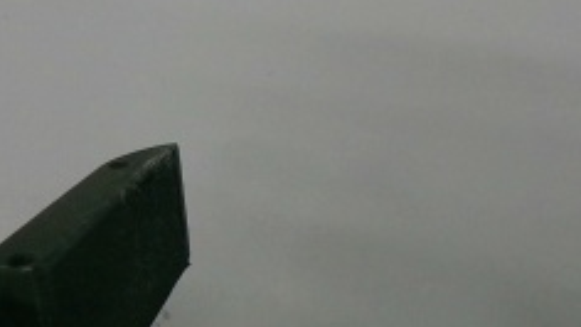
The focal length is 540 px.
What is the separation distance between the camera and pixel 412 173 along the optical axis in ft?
0.452

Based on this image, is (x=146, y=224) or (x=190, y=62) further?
(x=190, y=62)

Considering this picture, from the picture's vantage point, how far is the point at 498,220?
0.129 m

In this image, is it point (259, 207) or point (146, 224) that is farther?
point (259, 207)

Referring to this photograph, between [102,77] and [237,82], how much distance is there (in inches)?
1.55

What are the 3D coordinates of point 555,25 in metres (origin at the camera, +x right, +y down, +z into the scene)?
(0.084, -0.044, 0.158)

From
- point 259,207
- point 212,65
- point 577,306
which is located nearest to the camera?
point 577,306

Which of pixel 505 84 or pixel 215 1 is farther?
pixel 215 1

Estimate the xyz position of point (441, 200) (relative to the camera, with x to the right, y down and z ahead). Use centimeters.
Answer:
(3.9, 1.0, 13.3)

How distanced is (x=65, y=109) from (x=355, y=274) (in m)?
0.093

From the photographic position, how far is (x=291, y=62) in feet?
0.527

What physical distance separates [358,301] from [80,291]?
7.0 cm

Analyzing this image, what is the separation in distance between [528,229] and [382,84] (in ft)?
0.188

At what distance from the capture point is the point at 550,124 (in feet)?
0.460

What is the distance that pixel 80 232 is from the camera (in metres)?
0.068

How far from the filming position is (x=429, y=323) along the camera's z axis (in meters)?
0.119

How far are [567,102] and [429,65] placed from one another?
0.136ft

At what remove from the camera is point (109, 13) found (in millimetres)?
178

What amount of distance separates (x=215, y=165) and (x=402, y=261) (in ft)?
0.179

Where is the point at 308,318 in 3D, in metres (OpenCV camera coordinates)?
(0.005, 0.035, 0.123)

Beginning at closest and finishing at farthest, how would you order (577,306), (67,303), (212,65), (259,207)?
(67,303) < (577,306) < (259,207) < (212,65)

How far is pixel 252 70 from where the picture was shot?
6.32 inches

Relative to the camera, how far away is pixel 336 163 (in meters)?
0.142
